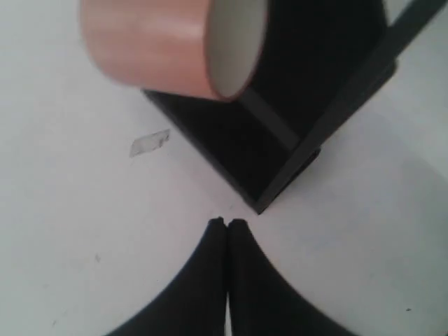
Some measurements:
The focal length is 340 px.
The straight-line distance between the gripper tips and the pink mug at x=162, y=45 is 11.5 cm.
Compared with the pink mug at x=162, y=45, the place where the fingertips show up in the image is lower.
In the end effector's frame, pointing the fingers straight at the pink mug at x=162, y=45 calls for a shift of 3.4 cm to the left and 6.0 cm up.
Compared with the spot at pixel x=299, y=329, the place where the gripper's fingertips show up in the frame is higher.
